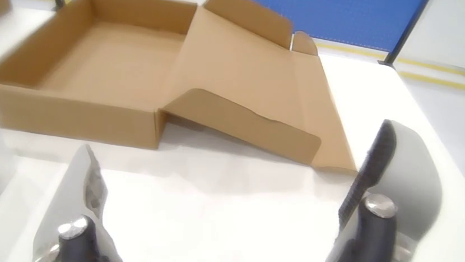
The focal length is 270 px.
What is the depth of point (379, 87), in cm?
53.0
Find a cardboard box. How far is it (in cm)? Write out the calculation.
Pixel: (114, 63)
Edges: (18, 48), (327, 84)
Span in pixels = √((327 - 18)² + (84 - 48)²) = 311 px
True span ≈ 49.2 cm
Depth = focal length · true span / span in pixels = 270 · 49.2 / 311 = 42.7 cm
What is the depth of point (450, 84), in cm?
243.0
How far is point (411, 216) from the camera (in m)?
0.07
